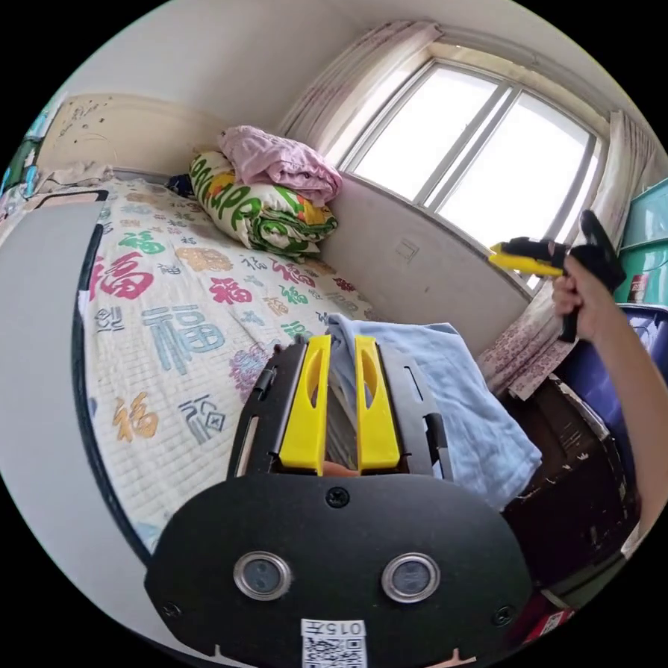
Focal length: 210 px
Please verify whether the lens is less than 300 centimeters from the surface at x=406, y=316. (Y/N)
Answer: Y.
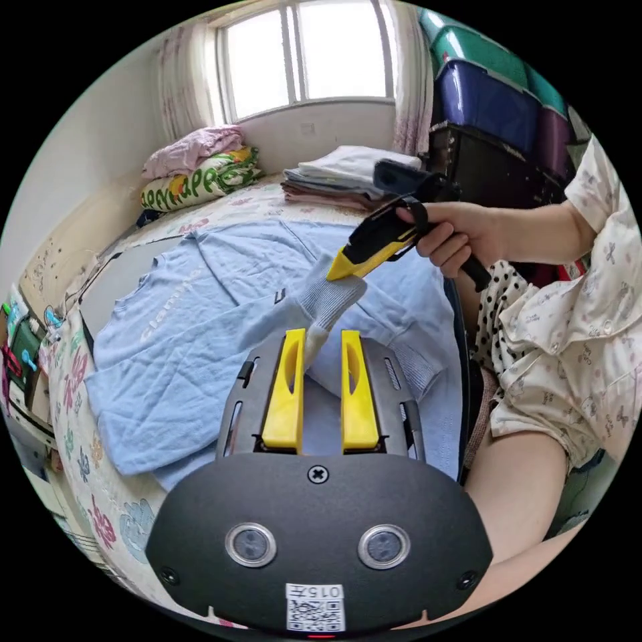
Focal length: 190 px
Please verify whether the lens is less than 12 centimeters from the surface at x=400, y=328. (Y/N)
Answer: N.
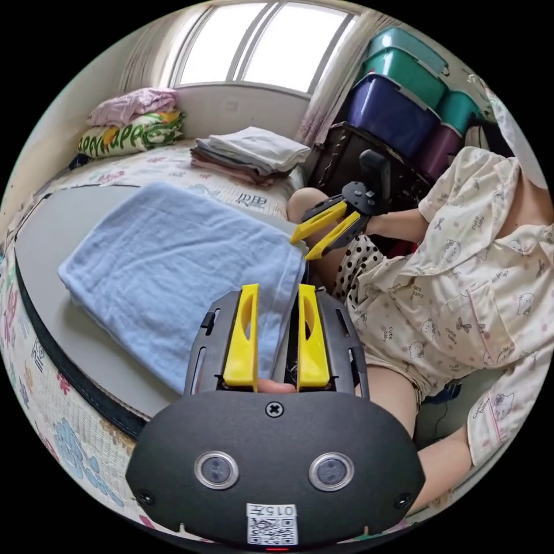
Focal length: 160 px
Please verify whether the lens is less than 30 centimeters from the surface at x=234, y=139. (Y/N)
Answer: N.
